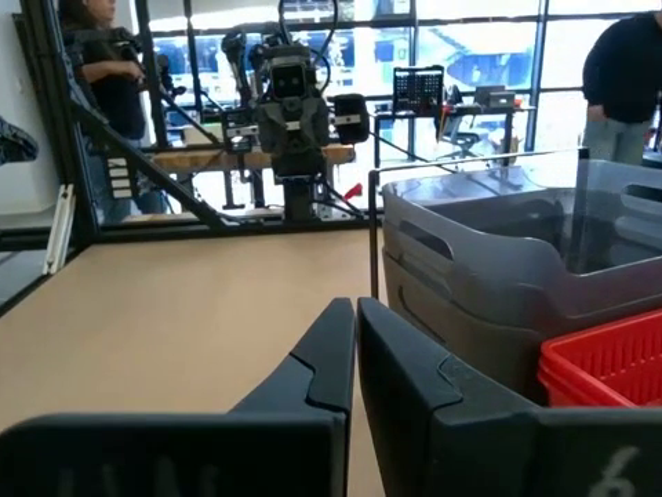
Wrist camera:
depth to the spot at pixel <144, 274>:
24.3 in.
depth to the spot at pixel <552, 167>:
14.6 in.
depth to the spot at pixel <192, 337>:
18.0 in.
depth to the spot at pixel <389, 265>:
12.6 in.
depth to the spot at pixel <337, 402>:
2.4 in.
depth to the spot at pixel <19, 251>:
28.2 in.
